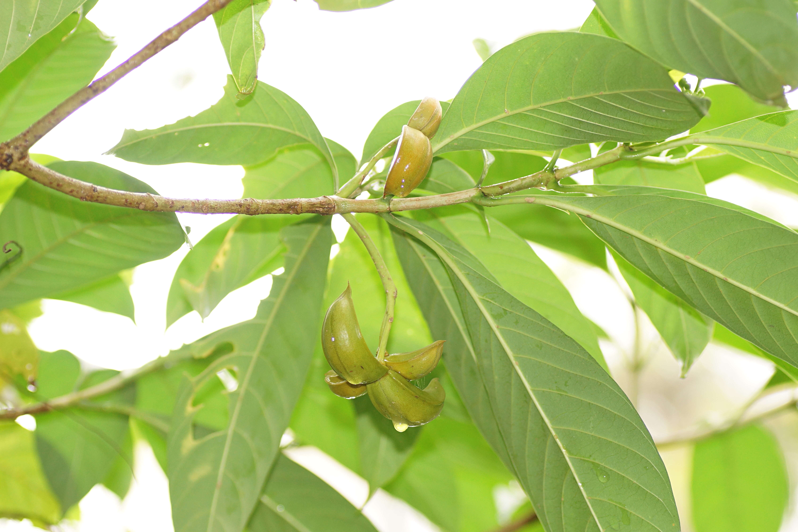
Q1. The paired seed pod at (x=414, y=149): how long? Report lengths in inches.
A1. 2

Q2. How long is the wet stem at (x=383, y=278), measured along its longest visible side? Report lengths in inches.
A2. 3

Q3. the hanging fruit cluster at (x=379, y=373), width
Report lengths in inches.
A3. 2

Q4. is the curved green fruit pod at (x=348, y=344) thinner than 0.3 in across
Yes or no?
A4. no

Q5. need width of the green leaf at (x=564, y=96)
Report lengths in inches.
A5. 2

